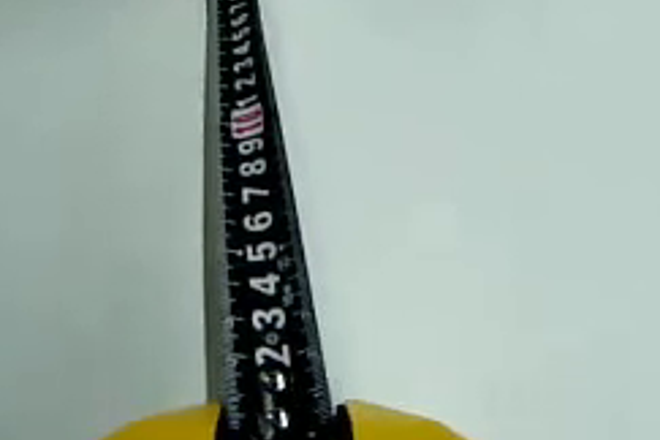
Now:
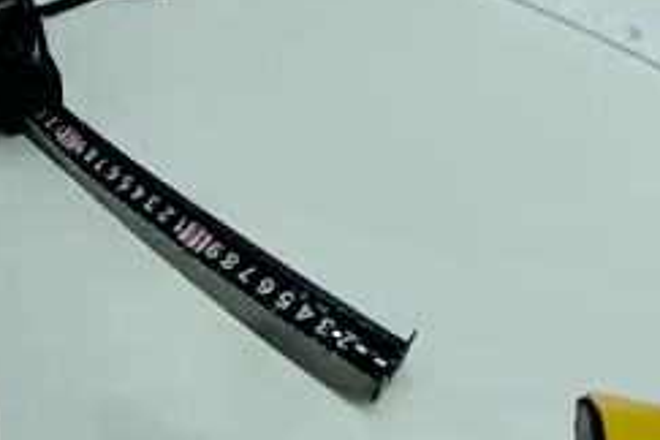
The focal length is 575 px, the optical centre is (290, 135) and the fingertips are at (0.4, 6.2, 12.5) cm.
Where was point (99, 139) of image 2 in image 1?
out of view
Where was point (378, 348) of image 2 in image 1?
[291, 363]
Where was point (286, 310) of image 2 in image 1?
[248, 265]
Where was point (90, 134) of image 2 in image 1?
out of view
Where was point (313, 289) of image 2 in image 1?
[298, 263]
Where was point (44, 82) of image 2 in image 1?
out of view
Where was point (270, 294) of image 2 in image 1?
[253, 233]
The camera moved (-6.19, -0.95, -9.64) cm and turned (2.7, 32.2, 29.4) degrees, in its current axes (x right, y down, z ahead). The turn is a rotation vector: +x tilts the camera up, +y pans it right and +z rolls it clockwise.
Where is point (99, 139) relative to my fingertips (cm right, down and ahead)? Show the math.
In image 1: out of view, so can't triangulate
Depth ≈ 28.5 cm
Right of the camera ≈ -9.8 cm
Down from the camera ≈ 0.2 cm
From the fingertips = (right, down, depth) - fingertips = (-9.8, 0.2, 28.5) - (0.4, 6.2, 12.5) = (-10.2, -6.0, 16.0) cm
Between the fingers? no
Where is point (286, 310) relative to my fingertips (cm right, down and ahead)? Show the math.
In image 1: (248, 265)
Lens distortion: small
With the camera's turn undone = (248, 265) rotated by (-2.7, -32.2, -29.4) degrees = (-16, 419)
Parallax in x = -16 - 286 = -302 px
Pixels from centre = -16 - 290 = -306 px
Depth = (focal length · move right - pixels from centre · move ahead) / parallax = (575 · (-6.19) - (-306) · (-9.64)) / (-302) = (-3559.25 - 2949.84) / (-302) = -6509.09 / (-302) = 21.6 cm
Right of the camera ≈ -0.1 cm
Down from the camera ≈ 6.8 cm
From the fingertips = (right, down, depth) - fingertips = (-0.1, 6.8, 21.6) - (0.4, 6.2, 12.5) = (-0.5, 0.6, 9.1) cm
Between the fingers? no
